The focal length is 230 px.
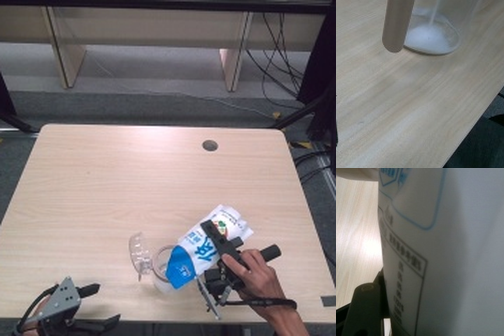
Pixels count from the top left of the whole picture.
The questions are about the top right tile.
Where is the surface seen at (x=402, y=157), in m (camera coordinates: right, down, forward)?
(-0.011, 0.046, 0.143)

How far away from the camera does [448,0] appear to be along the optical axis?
17.3cm

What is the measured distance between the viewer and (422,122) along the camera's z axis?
163 millimetres

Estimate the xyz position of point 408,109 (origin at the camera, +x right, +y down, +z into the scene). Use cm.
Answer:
(-0.9, 1.9, 16.8)

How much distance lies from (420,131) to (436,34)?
0.082 m

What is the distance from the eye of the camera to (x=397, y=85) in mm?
181

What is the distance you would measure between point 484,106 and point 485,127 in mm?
140

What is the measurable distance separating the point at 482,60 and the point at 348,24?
13.2 cm

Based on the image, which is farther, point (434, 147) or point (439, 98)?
point (439, 98)

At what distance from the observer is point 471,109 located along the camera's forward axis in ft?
0.593

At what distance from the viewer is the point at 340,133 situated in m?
0.144

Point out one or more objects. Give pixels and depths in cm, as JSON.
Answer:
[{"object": "jug", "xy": [431, 10], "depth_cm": 17.9}]

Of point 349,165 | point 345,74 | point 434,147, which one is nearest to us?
point 349,165

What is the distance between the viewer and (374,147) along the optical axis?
143 mm

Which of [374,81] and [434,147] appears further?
[374,81]

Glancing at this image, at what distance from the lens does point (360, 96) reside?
0.166 m

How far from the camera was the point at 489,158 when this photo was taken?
0.283 metres

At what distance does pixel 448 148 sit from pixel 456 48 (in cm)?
10.1
